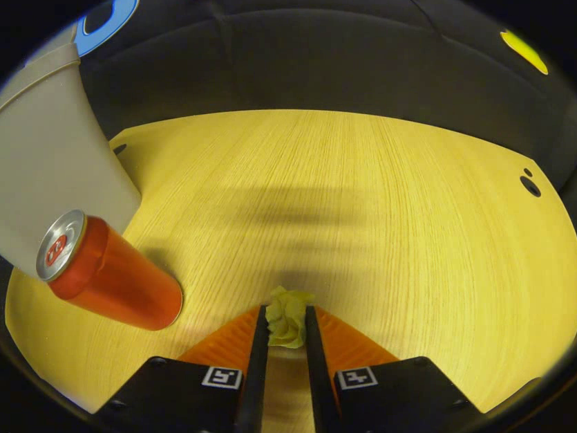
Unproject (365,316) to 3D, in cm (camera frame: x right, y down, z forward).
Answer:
(5.7, 8.2, 13.9)

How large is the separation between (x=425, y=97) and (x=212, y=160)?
1.212 ft

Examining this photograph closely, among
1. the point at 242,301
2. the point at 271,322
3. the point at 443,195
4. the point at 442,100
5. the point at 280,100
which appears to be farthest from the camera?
the point at 280,100

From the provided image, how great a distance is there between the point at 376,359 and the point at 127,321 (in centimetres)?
16.0

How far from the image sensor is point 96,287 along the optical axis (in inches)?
3.11

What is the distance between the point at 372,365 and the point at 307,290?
0.097 meters

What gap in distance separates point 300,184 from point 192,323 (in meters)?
0.187

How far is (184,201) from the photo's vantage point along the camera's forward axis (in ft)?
0.795

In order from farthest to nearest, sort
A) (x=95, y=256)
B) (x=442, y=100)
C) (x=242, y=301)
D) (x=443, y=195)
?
(x=442, y=100) > (x=443, y=195) > (x=242, y=301) > (x=95, y=256)

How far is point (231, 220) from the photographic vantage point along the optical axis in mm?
214

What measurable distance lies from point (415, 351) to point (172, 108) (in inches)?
23.19

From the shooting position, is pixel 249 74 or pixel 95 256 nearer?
pixel 95 256

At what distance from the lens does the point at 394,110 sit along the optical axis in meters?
0.319

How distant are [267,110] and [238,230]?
12.06 inches

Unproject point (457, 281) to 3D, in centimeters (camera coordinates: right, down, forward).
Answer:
(14.8, 6.1, 14.2)

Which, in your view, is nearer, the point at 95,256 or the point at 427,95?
the point at 95,256

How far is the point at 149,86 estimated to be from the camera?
31.5 centimetres

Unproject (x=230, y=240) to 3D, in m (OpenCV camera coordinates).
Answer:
(-0.054, 0.025, 0.199)

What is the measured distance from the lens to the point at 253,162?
27.2 centimetres

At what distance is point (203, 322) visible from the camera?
5.81 inches

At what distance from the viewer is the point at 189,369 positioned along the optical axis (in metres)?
0.059

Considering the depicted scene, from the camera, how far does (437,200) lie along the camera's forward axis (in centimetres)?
20.1

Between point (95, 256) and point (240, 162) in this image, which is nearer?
point (95, 256)
